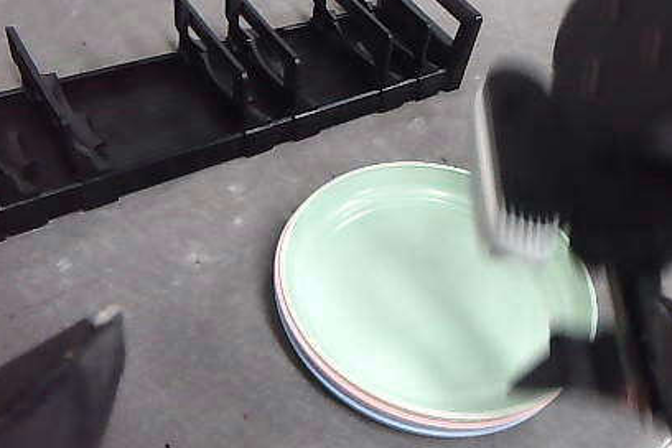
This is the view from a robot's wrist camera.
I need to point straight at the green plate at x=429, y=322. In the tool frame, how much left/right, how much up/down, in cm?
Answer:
2.6 cm to the right / 20.8 cm down
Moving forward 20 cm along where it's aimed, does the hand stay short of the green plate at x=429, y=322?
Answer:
Yes
